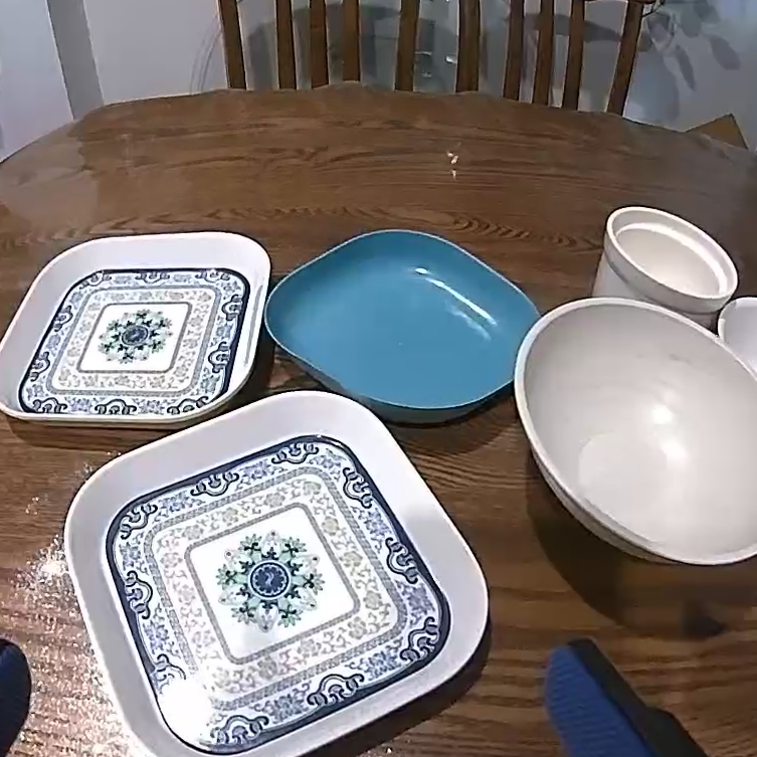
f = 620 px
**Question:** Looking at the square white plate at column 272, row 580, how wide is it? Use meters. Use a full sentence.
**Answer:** The width of the square white plate at column 272, row 580 is 0.150 meters.

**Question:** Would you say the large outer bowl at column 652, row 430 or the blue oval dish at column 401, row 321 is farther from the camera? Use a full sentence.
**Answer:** Looking at the large outer bowl at column 652, row 430 and the blue oval dish at column 401, row 321, the one further back is the blue oval dish.

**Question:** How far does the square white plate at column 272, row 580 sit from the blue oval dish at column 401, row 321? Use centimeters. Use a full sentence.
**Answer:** The segment joining the blue oval dish at column 401, row 321 and the square white plate at column 272, row 580 has a length of 16.3 centimeters.

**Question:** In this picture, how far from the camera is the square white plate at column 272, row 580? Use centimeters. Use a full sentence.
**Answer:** In this image, the depth of the square white plate at column 272, row 580 is roughly 24.5 centimeters.

